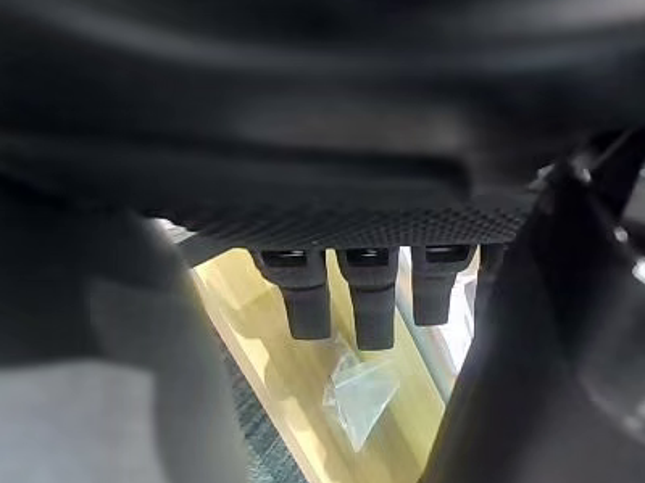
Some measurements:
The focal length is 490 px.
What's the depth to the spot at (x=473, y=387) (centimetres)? 7.1 centimetres
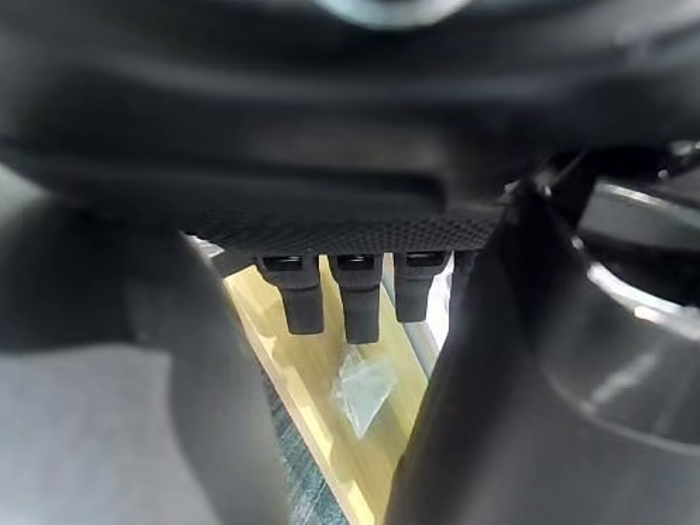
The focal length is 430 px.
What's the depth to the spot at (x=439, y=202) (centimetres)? 6.6 centimetres
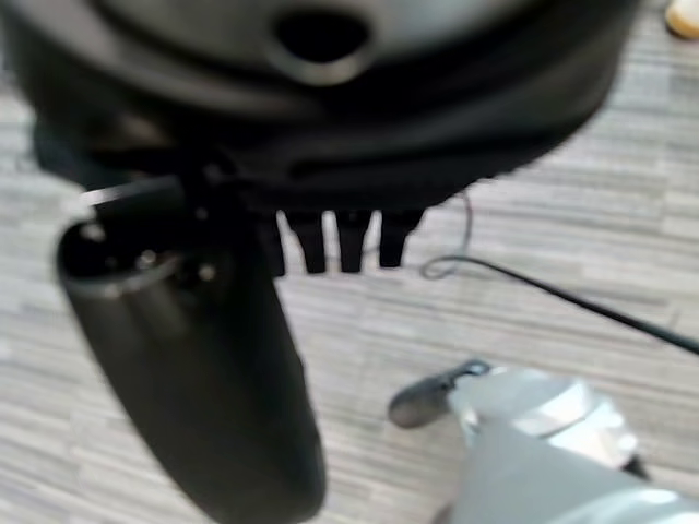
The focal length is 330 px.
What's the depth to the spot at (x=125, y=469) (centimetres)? 66.7 centimetres
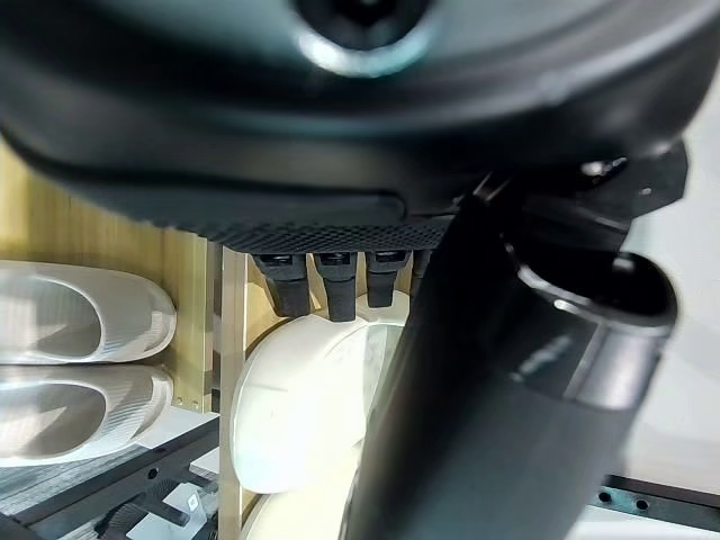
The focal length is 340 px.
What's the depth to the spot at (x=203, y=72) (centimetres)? 4.5 centimetres
